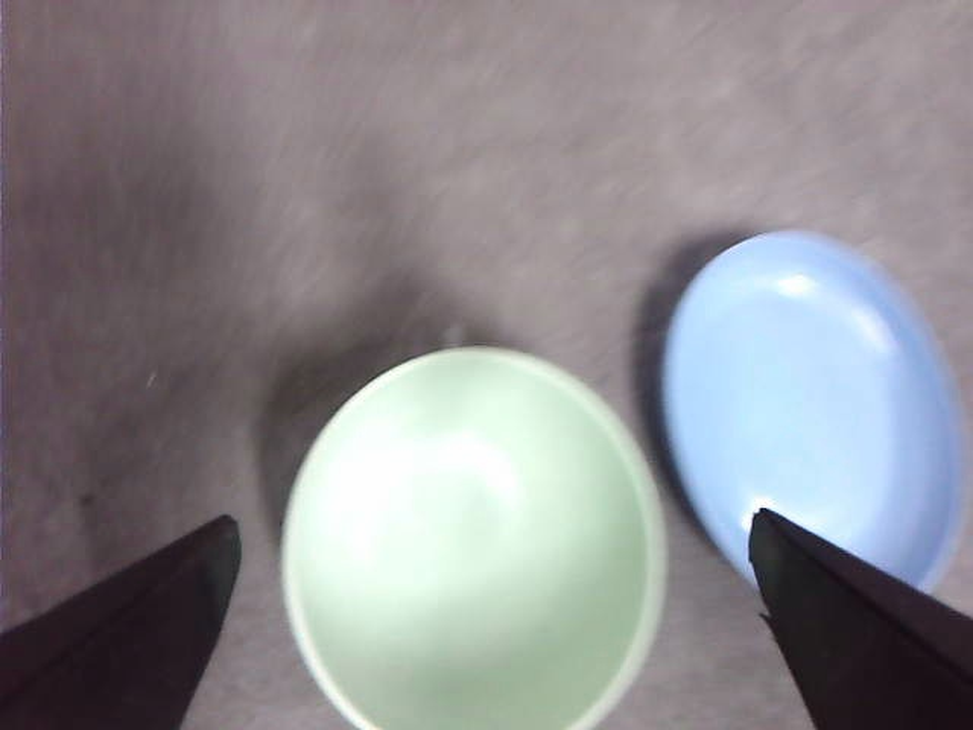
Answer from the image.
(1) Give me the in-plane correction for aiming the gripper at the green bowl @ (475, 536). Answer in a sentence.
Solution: Aiming the tool tip at the green bowl @ (475, 536) without moving forward requires 0.4 inches to the left and 4.0 inches down.
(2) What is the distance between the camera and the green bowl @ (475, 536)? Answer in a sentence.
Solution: Measured from the camera, the green bowl @ (475, 536) is 11.6 inches away.
